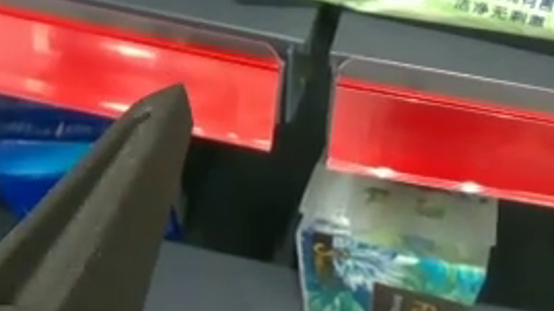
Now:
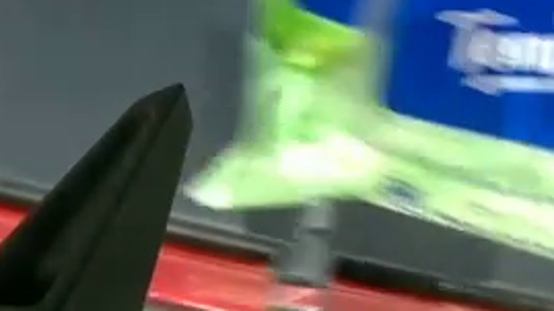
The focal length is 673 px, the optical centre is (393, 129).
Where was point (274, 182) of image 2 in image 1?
out of view
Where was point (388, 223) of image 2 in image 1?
[393, 30]
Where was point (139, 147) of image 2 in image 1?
on the gripper
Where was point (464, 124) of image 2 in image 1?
out of view
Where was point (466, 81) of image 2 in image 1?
out of view
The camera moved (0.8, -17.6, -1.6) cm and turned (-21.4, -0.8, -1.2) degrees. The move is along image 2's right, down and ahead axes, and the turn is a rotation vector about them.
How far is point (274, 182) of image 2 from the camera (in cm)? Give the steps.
In image 1: out of view, so can't triangulate
Estimated depth ≈ 22.7 cm
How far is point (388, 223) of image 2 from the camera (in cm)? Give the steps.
In image 1: (393, 30)
Lens distortion: small
Without the rotation = (393, 30) rotated by (21.4, 0.8, 1.2) degrees = (408, -256)
Disparity in y = -256 − 223 = -479 px
Pixels from centre = -256 − 129 = -385 px
Depth = (focal length × move down − pixels from centre × move ahead) / disparity = (673 × (-17.6) − (-385) × (-1.6)) / (-479) = (-11844.8 − 616) / (-479) = -12460.8 / (-479) = 26.0 cm
